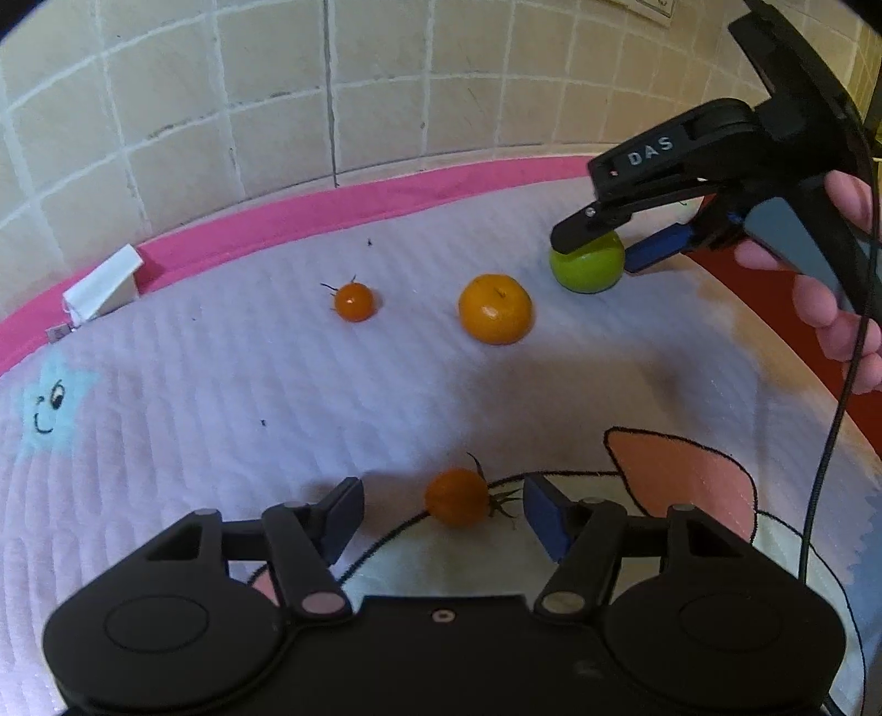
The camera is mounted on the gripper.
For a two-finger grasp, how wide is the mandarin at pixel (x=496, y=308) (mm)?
About 40 mm
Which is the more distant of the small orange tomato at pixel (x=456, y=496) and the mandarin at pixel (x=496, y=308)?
The mandarin
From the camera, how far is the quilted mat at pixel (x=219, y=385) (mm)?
About 179 mm
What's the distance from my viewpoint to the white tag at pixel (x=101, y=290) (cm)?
About 18.2 cm
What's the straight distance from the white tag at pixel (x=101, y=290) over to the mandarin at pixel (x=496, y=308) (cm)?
About 24.2 cm
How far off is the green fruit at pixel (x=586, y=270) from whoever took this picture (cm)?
About 23.2 cm
